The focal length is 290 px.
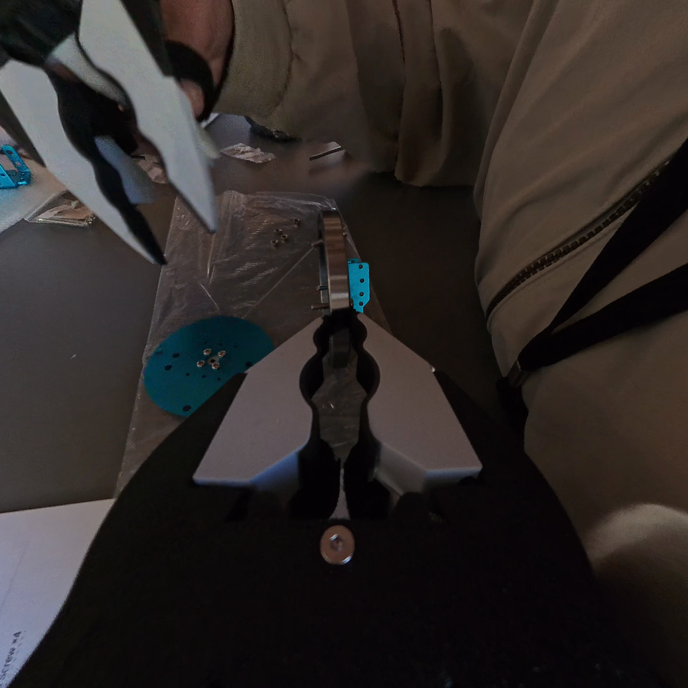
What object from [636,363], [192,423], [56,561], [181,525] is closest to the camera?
[181,525]

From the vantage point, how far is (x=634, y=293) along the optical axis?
10.5 centimetres

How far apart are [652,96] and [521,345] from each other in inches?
4.61

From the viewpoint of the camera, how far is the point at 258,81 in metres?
0.231

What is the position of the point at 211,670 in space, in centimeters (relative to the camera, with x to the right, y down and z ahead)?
(-1.7, 4.2, 3.8)

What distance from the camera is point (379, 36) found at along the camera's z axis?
25.6 centimetres

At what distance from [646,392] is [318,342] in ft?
0.397

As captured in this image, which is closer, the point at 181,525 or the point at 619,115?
the point at 181,525

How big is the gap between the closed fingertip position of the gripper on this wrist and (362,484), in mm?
92

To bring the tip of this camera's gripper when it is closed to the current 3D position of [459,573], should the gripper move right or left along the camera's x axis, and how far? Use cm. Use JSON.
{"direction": "right", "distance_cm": 1.9}

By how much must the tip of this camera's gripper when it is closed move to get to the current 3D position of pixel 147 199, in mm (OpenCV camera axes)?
(-124, -77, 30)

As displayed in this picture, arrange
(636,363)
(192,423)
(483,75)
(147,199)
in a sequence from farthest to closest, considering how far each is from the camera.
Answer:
(483,75) > (147,199) > (636,363) > (192,423)

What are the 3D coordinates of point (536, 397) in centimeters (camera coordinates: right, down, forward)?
(10.0, 2.8, 15.0)

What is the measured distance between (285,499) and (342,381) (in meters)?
0.126

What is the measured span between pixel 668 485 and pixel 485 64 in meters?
0.340

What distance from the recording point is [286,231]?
0.295 metres

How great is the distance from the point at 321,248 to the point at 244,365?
0.307ft

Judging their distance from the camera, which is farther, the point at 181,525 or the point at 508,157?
the point at 508,157

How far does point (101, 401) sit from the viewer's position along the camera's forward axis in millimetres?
172

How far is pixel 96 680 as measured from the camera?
37mm

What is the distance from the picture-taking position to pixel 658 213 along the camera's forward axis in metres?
0.104

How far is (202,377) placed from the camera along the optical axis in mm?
184

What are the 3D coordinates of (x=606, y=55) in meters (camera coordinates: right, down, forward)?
(0.123, -0.135, 0.135)

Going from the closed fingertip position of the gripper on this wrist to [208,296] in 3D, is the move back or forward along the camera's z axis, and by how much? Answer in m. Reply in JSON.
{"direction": "forward", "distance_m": 0.078}

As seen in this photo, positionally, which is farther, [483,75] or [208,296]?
[483,75]

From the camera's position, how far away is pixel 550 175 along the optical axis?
164 mm

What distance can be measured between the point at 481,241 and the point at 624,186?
111 millimetres
